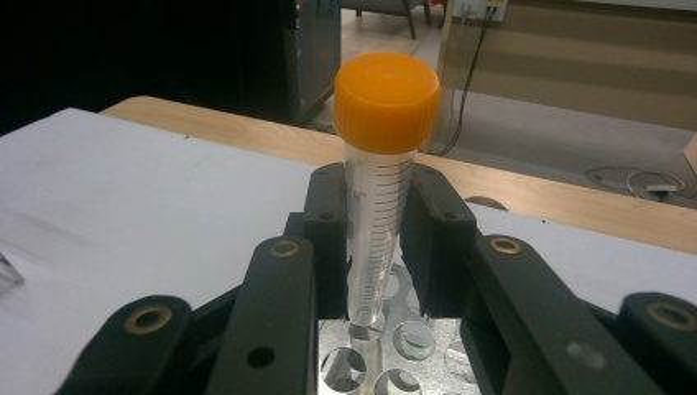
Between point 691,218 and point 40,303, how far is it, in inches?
22.6
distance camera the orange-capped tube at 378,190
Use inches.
3.0
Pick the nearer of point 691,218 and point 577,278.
point 577,278
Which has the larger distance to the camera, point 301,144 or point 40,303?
point 301,144
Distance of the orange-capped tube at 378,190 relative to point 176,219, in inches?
11.5
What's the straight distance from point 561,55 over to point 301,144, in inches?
45.5
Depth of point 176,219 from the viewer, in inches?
12.5
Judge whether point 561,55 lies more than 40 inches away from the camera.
Yes.
